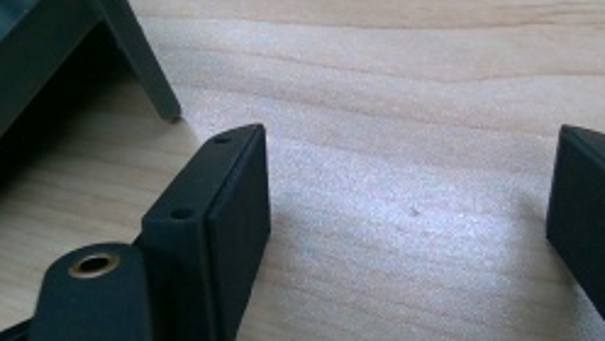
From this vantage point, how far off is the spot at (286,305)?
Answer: Somewhere near 10 cm.
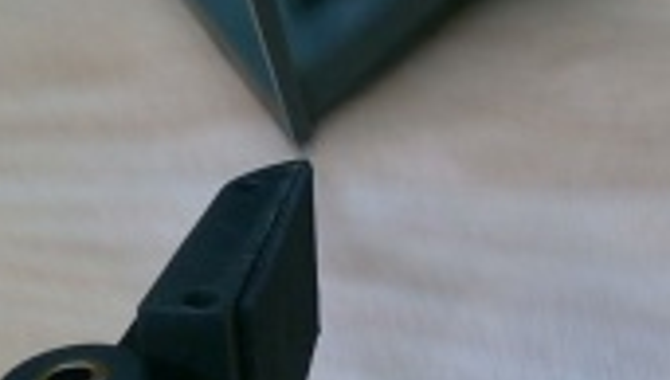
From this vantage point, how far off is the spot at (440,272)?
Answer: Somewhere near 16 cm.
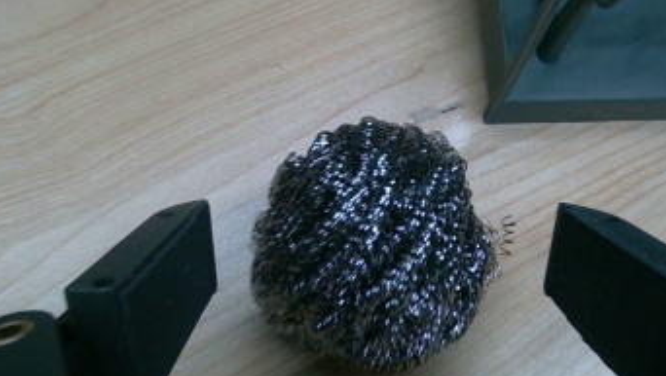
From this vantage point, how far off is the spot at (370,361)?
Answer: Somewhere near 9 cm.
